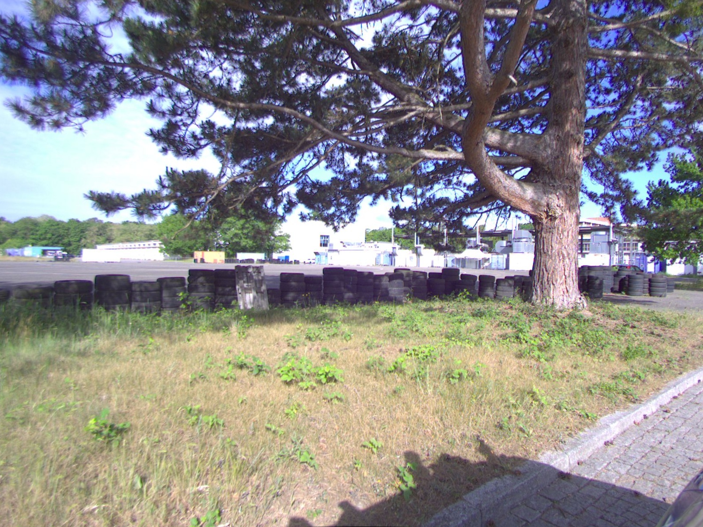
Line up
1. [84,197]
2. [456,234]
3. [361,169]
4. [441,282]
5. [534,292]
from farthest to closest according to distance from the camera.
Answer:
[456,234] > [441,282] > [361,169] > [534,292] > [84,197]

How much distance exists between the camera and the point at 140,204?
24.7ft

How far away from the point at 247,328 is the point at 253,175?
122 inches

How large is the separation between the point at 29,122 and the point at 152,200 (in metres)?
1.96

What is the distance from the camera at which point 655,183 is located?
29.5m

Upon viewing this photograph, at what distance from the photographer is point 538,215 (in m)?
9.47

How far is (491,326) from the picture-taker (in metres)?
8.01

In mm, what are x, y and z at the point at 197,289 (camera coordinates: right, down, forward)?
(-3535, 566, 10095)

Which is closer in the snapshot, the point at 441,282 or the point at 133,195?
the point at 133,195

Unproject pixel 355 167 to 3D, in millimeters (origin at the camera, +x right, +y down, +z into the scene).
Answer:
(134, -2766, 12982)

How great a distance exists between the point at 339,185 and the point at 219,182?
4.85 metres

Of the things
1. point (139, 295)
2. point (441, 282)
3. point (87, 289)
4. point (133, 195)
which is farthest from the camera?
point (441, 282)

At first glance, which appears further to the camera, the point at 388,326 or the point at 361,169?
the point at 361,169

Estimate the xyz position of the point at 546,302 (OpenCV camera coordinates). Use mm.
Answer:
(4255, 819, 9438)

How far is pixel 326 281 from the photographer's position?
41.7 feet

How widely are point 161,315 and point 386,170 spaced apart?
19.8ft

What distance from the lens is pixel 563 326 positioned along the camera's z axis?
772cm

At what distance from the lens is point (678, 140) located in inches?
579

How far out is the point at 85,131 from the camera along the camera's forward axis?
6054 mm

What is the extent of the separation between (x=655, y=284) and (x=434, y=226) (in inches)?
422

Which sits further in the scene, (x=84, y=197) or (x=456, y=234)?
(x=456, y=234)

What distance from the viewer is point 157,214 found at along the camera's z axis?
7695 millimetres

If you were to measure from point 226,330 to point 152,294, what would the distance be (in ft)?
10.1
